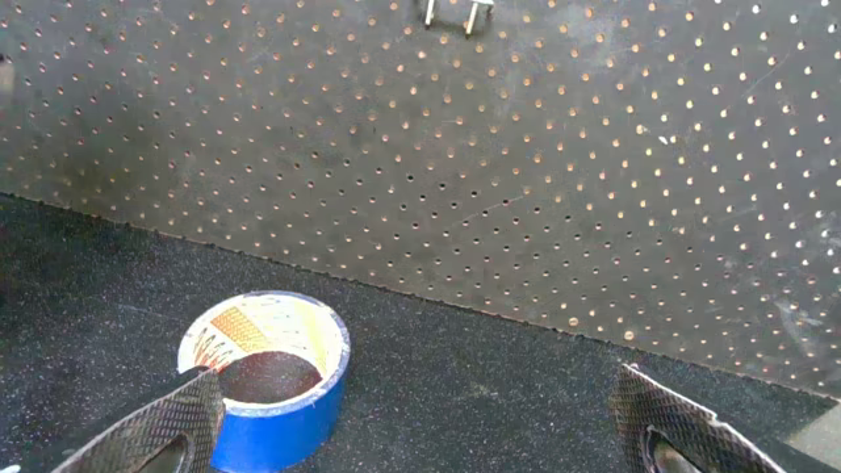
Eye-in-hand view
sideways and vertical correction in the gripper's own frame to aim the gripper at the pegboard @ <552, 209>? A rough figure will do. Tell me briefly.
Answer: Move 0.10 metres to the right and 0.07 metres down.
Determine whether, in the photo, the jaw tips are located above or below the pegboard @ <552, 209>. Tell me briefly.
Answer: The jaw tips appear below the pegboard @ <552, 209> in the photo.
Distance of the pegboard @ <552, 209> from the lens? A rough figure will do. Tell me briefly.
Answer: The pegboard @ <552, 209> sits about 0.34 metres away.
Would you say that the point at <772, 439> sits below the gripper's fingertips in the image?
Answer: Yes.
